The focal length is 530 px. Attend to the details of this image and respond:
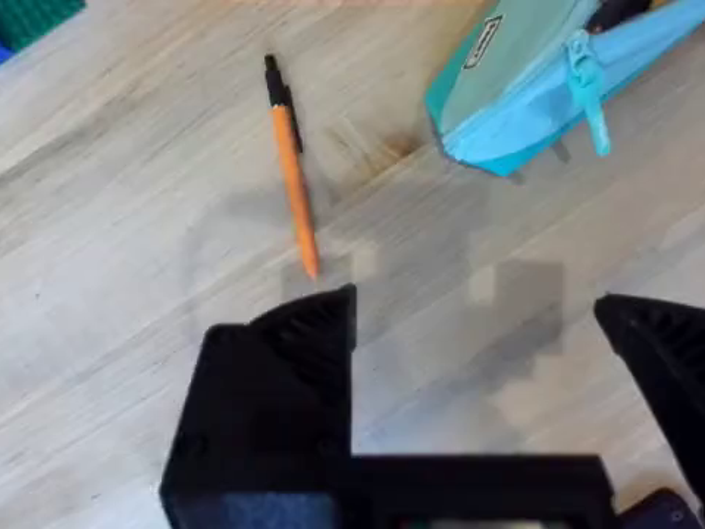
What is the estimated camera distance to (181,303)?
0.36 meters

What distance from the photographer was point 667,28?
289 mm

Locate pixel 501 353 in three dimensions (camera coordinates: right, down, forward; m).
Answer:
(0.101, 0.060, 0.362)

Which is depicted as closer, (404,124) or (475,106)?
(475,106)

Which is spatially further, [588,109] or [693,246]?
[693,246]

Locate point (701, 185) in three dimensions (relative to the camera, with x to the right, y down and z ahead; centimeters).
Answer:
(23.6, -5.3, 36.0)

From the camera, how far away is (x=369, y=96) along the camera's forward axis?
357 millimetres

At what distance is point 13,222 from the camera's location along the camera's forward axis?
0.36 metres

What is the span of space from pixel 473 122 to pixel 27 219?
0.29m

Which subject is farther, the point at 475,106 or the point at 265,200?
the point at 265,200

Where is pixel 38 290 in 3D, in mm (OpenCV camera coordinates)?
(-209, 17, 358)

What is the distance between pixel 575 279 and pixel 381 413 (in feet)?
0.52

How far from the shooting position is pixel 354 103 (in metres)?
0.36

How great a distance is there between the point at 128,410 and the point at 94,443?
0.03 m

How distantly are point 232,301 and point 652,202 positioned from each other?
0.955 ft

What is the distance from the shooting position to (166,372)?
0.36 meters

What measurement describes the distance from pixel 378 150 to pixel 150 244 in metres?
0.16

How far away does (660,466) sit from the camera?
1.196 feet

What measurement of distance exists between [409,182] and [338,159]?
50 mm

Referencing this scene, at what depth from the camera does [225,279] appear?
359mm

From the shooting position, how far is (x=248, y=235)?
0.36 m
